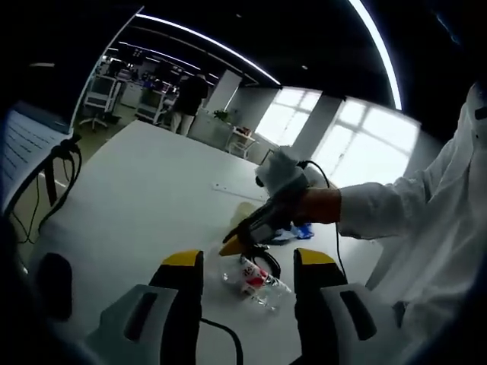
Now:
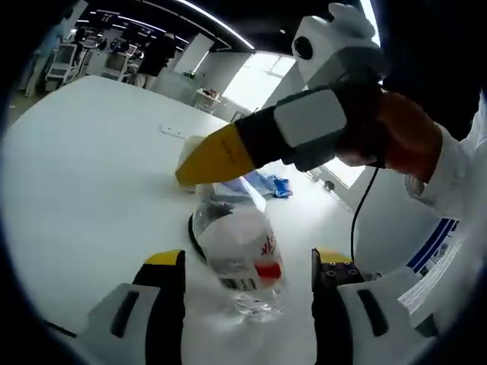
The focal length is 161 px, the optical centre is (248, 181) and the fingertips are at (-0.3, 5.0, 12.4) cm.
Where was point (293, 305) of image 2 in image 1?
[286, 305]
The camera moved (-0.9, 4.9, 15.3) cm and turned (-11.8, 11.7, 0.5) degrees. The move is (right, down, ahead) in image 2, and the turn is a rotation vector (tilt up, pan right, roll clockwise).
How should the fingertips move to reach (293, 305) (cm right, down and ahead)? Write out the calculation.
Match in image 1: (286, 305)
Lens distortion: too large to triangulate
Estimated depth ≈ 16.9 cm
Right of the camera ≈ 6.3 cm
Down from the camera ≈ 17.4 cm
From the fingertips = (right, down, depth) - fingertips = (6.3, 17.4, 16.9) - (-0.3, 5.0, 12.4) = (6.6, 12.4, 4.5) cm
If I closed now, would that point be between the fingertips? no
